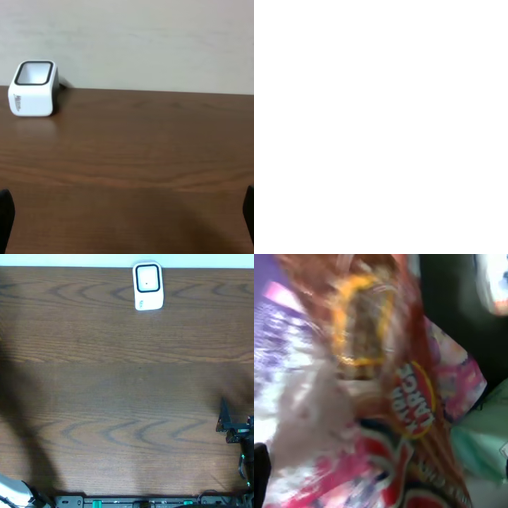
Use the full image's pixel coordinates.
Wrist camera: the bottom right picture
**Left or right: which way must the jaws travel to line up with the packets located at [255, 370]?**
left

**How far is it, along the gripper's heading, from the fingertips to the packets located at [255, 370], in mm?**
13 mm

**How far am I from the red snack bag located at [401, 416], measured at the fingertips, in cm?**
1.8 cm

